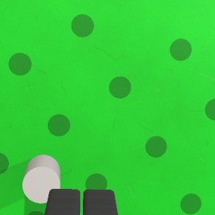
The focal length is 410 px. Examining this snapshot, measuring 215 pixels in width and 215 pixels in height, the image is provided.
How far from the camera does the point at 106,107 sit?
0.252m

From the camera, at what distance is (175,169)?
0.865ft

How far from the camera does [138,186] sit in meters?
0.263

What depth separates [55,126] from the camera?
0.820 ft

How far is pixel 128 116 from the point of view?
0.255 m

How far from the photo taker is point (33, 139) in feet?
0.819
